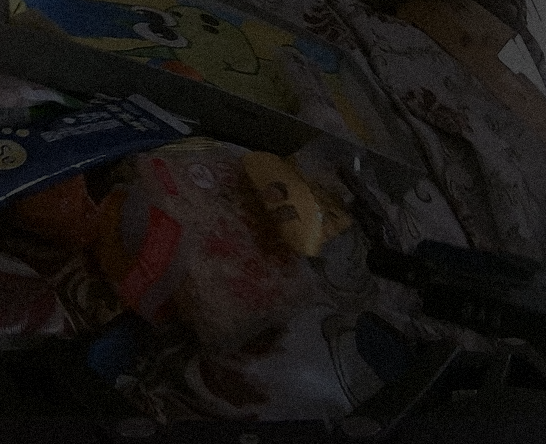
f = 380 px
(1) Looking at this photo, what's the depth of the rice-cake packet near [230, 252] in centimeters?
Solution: 16.5 cm.
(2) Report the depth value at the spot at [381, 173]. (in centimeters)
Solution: 30.3 cm.
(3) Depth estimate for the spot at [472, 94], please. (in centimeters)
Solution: 51.2 cm.
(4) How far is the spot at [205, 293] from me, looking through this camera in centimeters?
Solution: 14.7 cm.
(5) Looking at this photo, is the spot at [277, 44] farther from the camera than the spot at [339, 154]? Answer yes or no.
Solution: Yes.
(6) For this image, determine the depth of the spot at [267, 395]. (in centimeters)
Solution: 14.7 cm.
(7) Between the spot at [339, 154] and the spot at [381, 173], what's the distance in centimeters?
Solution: 6.1 cm.
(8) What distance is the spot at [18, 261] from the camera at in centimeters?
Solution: 10.7 cm.
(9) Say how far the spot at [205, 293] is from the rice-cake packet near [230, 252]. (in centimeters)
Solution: 2.5 cm.
